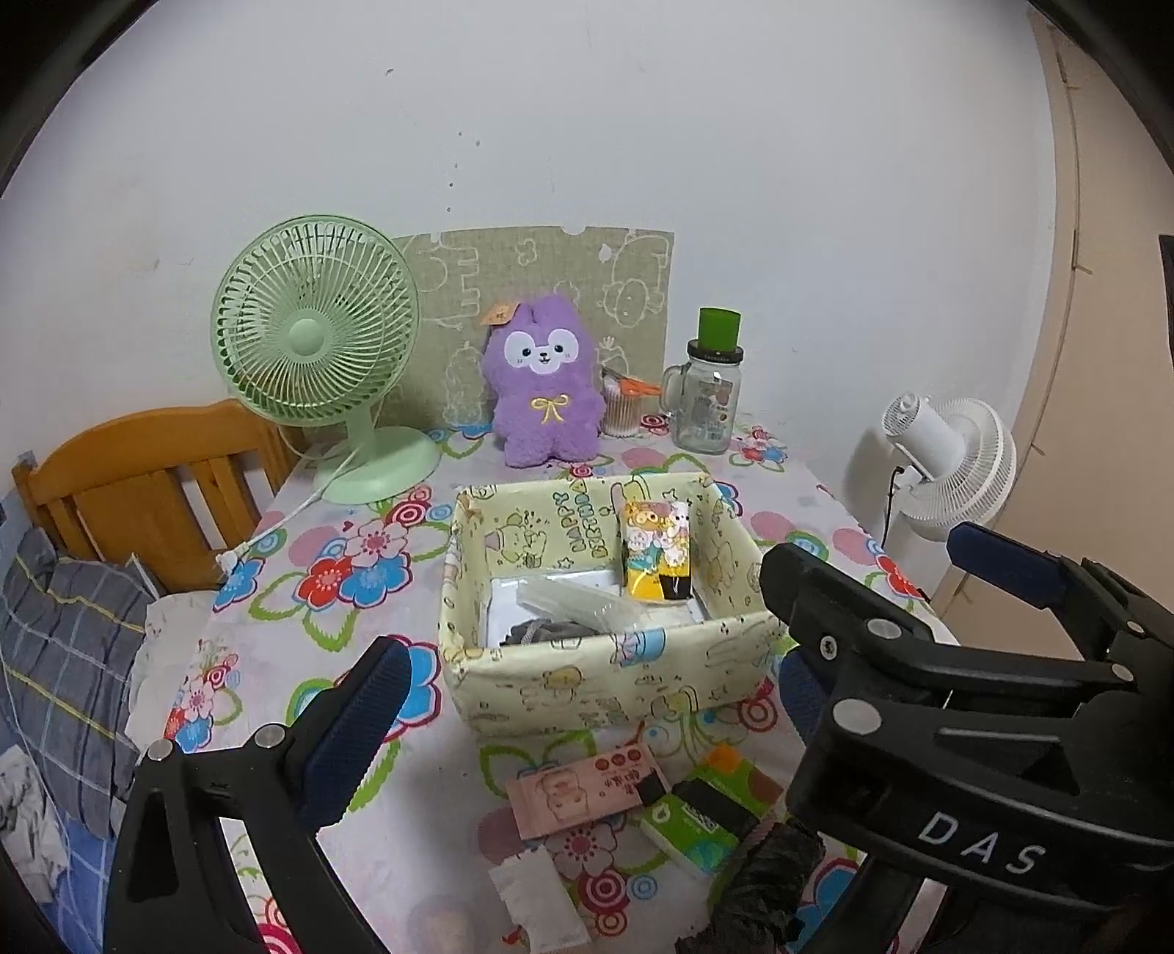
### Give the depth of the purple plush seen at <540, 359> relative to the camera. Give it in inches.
20

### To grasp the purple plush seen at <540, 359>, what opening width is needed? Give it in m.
0.12

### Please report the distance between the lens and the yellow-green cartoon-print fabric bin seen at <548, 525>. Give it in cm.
35

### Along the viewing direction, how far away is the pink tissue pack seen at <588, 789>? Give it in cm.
23

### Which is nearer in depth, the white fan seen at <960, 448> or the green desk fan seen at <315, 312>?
green desk fan

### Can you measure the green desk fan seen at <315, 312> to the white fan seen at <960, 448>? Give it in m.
0.94

